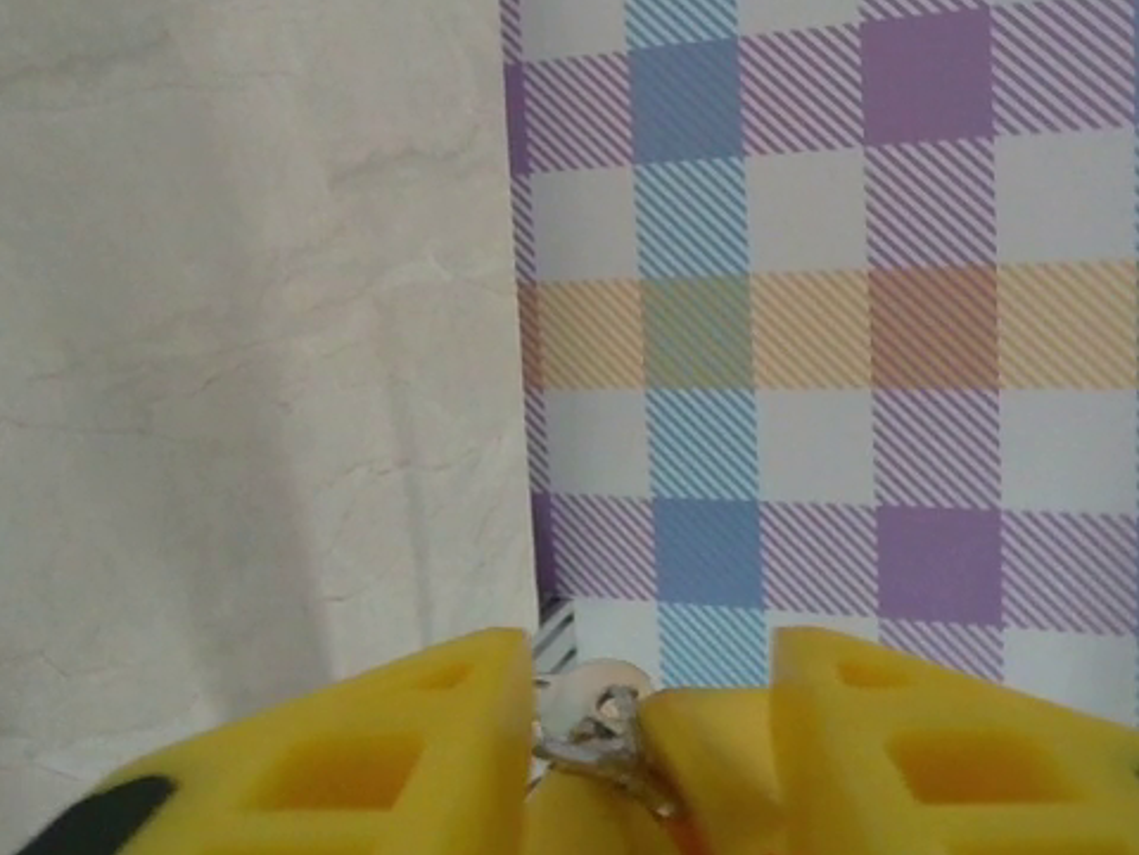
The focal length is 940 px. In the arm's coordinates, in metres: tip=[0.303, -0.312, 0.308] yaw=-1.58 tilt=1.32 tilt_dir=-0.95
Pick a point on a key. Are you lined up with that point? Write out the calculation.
Key: pixel (603, 727)
Spot straight below the gripper: (638, 673)
Error right in the picture ≈ 0.001 m
Error up in the picture ≈ -0.006 m
Picture right, in the arm's axes = (cos(yaw), sin(yaw)) = (cos(-1.58), sin(-1.58)) = (-0.009, -1.000)
Picture up, in the arm's axes = (-sin(yaw), cos(yaw)) = (1.000, -0.009)
Move = error right × picture right + error up × picture up = 0.001 × (-0.009, -1.000) + (-0.006) × (1.000, -0.009) = (-0.006, -0.001) m
New position = tip + move = (0.303, -0.312) + (-0.006, -0.001) = (0.297, -0.313) m
Distance to move = √((-0.006)² + (-0.001)²) = 0.006 m
Lined up (within 0.02 m)? 0.006 < 0.02, so yes
